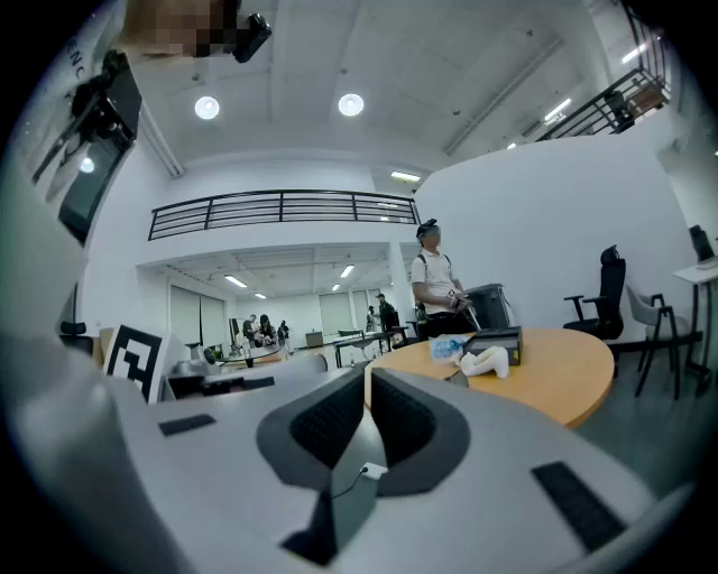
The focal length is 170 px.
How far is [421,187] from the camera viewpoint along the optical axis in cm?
350.6

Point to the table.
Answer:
(562, 376)

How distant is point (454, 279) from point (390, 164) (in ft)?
14.21

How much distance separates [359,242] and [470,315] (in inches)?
94.36

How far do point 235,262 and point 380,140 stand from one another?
16.293ft

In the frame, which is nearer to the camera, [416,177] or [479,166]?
[479,166]

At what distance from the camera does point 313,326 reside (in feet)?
18.92

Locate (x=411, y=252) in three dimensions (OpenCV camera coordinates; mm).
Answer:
(1214, -826, 4107)

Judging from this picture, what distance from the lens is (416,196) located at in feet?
12.17

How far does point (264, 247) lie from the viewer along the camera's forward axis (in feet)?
8.69

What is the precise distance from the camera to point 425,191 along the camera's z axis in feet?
11.05

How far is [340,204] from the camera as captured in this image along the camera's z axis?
341.0cm

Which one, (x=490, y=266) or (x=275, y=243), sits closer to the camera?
(x=490, y=266)

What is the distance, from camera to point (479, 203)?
7.210ft

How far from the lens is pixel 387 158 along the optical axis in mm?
4011

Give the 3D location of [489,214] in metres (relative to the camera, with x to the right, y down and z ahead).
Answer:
(1.889, -1.059, 2.068)

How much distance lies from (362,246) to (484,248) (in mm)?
2142

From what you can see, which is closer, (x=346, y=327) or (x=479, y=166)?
(x=479, y=166)
